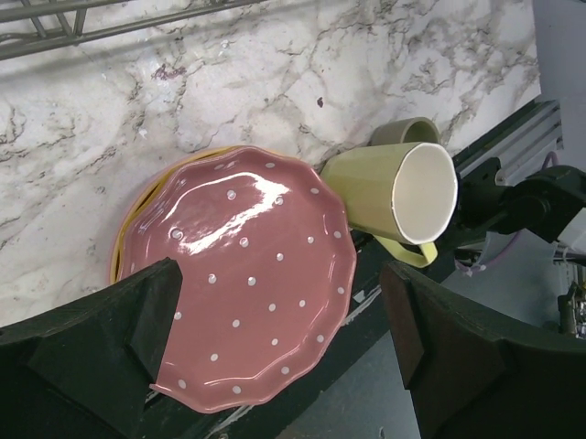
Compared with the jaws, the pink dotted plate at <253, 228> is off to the left.
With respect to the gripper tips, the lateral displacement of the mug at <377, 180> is 7.1 cm right.
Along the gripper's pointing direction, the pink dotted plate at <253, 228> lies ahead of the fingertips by 9.4 cm.
